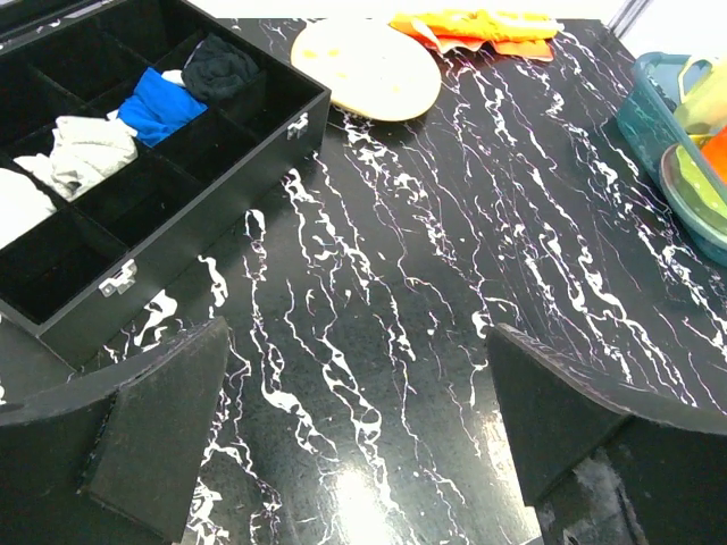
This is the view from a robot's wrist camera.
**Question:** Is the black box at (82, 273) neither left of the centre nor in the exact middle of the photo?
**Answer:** no

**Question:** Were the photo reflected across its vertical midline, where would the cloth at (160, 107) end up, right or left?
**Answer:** right

